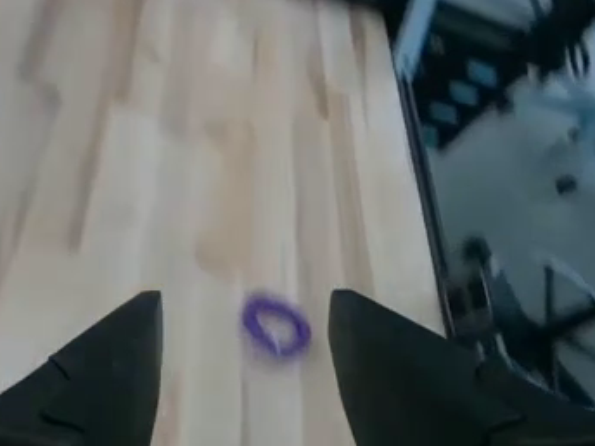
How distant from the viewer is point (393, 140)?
0.624 metres

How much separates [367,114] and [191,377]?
0.364 meters

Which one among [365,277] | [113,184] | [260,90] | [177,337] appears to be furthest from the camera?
[260,90]

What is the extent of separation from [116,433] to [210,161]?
43.8cm

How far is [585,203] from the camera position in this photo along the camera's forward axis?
230.4 cm

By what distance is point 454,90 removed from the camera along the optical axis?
853 millimetres

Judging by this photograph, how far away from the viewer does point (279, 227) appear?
489mm

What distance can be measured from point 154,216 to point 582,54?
671mm

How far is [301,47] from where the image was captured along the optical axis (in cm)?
64.4

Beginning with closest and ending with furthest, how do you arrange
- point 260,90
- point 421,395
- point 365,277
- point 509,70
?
point 421,395, point 365,277, point 260,90, point 509,70

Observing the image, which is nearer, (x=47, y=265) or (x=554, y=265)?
(x=47, y=265)

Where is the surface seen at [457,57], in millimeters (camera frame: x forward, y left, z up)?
(812, -215, 227)

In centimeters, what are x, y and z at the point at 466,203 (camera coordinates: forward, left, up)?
(198.4, -54.8, 6.7)

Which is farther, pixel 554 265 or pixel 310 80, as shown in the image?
pixel 554 265

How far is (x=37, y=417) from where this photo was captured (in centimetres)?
5.6

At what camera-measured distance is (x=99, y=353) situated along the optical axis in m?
0.073

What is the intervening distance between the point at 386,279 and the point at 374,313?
0.423 metres

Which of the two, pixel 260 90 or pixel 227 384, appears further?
pixel 260 90

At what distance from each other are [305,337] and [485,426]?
382mm

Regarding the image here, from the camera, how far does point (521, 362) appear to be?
1.570m

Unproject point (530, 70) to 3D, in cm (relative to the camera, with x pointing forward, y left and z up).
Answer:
(83.8, -31.7, 21.4)

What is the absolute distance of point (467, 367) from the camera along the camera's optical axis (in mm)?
79

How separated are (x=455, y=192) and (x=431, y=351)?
197.9 cm
